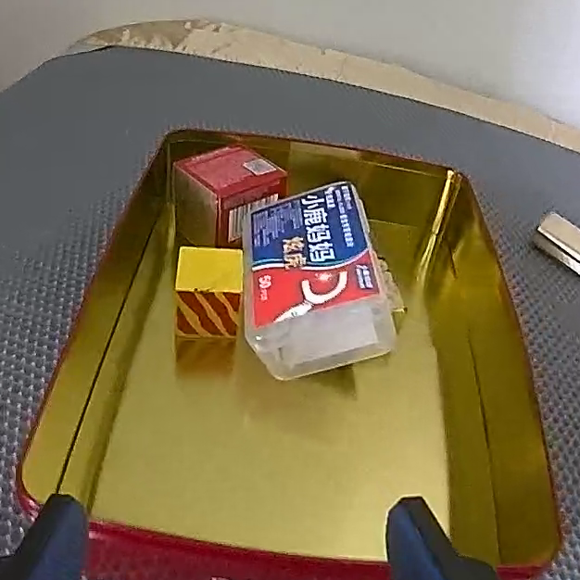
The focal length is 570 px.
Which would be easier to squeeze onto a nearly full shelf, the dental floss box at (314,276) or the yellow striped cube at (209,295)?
The yellow striped cube
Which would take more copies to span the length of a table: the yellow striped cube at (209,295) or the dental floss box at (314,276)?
The yellow striped cube
